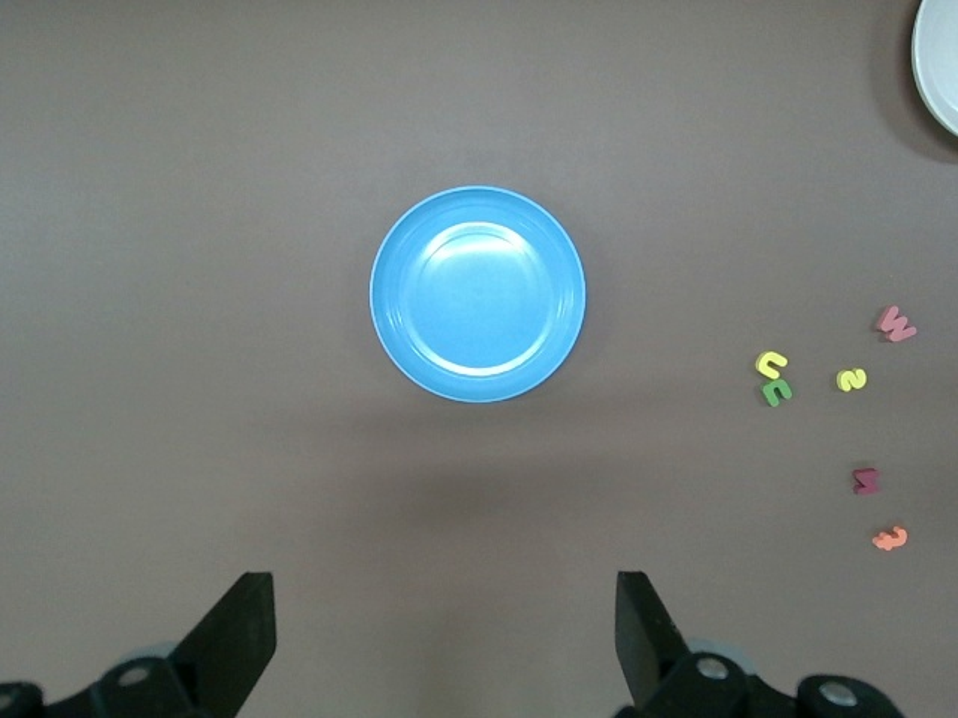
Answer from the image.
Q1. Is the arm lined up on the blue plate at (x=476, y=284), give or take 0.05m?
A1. no

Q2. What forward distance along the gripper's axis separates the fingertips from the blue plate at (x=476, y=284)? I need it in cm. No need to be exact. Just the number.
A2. 39

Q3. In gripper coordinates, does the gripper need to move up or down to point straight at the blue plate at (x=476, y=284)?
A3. up

